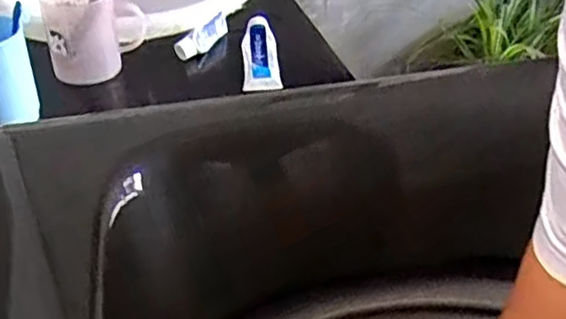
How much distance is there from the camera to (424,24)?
5.863ft

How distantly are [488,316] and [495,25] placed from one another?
130.1 centimetres

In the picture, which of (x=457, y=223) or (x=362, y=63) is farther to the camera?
(x=362, y=63)

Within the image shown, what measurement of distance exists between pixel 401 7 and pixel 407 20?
0.04 m

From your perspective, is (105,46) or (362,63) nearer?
(105,46)

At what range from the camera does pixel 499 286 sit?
412 mm

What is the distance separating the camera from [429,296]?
0.41 metres

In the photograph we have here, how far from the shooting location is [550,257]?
0.30 m

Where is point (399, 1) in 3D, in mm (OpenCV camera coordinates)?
(310, -423, 1752)

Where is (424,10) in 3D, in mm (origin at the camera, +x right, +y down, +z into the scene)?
(382, -402, 1774)

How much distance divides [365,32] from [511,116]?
1381 millimetres

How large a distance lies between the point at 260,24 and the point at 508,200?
20.08 inches

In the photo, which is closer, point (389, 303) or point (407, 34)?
point (389, 303)

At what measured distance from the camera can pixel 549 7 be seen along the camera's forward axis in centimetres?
167.8

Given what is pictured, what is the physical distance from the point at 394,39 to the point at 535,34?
352 millimetres

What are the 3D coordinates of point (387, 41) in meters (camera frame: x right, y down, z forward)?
(0.281, -0.318, 1.772)

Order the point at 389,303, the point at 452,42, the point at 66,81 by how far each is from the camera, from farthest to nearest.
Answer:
1. the point at 452,42
2. the point at 66,81
3. the point at 389,303

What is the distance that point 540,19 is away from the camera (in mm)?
1651

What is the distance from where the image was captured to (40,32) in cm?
86.0

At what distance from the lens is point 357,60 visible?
69.73 inches

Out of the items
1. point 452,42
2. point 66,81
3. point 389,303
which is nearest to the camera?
point 389,303

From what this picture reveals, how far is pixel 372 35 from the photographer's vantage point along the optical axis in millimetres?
1759

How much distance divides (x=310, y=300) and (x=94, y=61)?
20.63 inches
